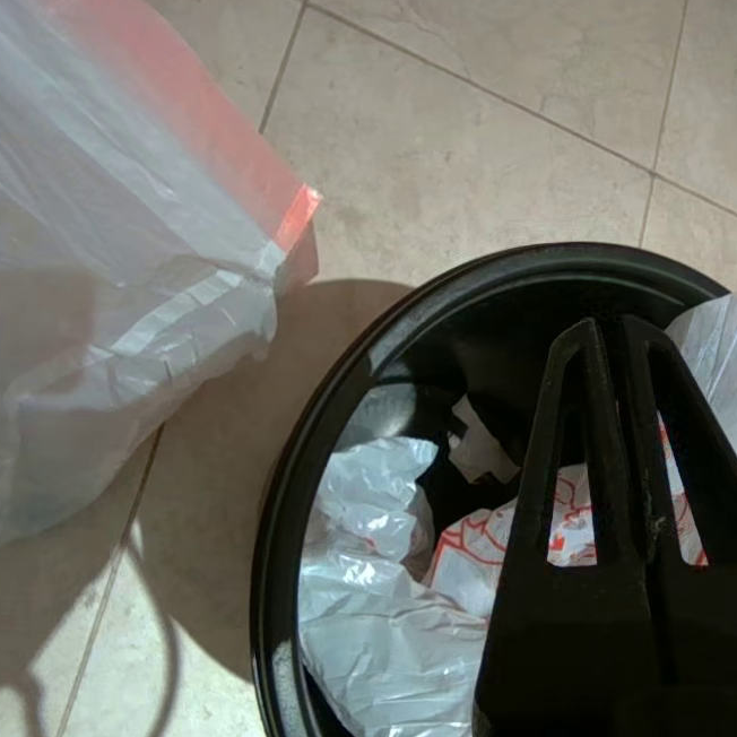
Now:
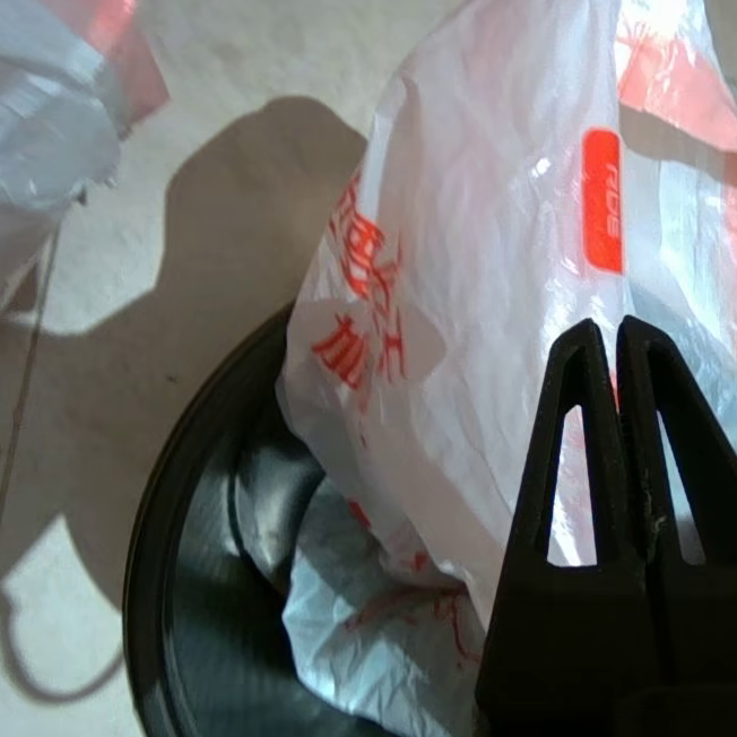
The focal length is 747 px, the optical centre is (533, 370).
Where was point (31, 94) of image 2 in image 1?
[215, 285]
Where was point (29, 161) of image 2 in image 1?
[197, 339]
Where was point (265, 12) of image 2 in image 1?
[387, 182]
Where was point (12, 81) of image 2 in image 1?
[203, 276]
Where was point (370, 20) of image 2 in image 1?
[480, 190]
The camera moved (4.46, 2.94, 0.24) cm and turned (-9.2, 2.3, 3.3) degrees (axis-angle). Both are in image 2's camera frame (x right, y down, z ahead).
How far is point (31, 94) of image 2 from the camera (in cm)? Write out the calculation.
Match in image 1: (215, 285)
Lens distortion: small
Without the rotation = (215, 285) rotated by (9.2, -2.3, -3.3) degrees = (160, 178)
Disparity in x = 160 - 31 = 129 px
Pixels from centre = 160 - 533 = -373 px
Depth = (focal length × move right - pixels from centre × move ahead) / disparity = (747 × 4.46 - (-373) × 0.24) / 129 = (3331.62 - (-89.52)) / 129 = 3421.14 / 129 = 26.5 cm
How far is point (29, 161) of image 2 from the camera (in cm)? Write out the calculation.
Match in image 1: (197, 339)
Lens distortion: small
Without the rotation = (197, 339) rotated by (9.2, -2.3, -3.3) degrees = (149, 236)
Disparity in x = 149 - 29 = 120 px
Pixels from centre = 149 - 533 = -384 px
Depth = (focal length × move right - pixels from centre × move ahead) / disparity = (747 × 4.46 - (-384) × 0.24) / 120 = (3331.62 - (-92.16)) / 120 = 3423.78 / 120 = 28.5 cm
